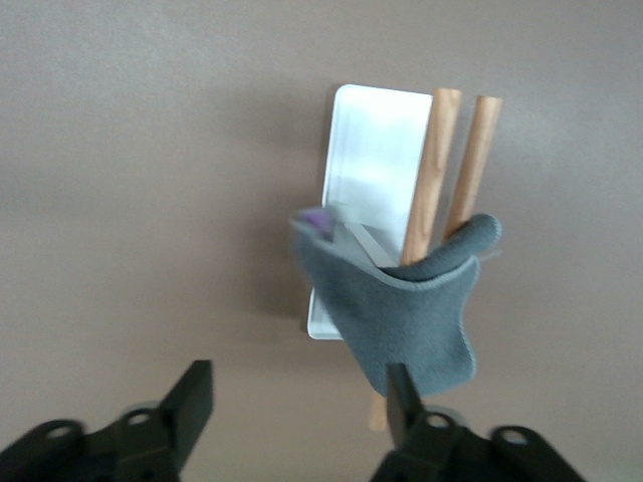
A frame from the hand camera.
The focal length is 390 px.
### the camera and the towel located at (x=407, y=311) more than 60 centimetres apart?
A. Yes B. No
B

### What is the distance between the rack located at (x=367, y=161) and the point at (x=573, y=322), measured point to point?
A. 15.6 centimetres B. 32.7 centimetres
B

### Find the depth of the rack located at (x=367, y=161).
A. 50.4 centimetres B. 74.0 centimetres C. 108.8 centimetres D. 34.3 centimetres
D

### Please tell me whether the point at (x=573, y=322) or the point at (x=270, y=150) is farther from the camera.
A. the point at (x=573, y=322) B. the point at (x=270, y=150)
A

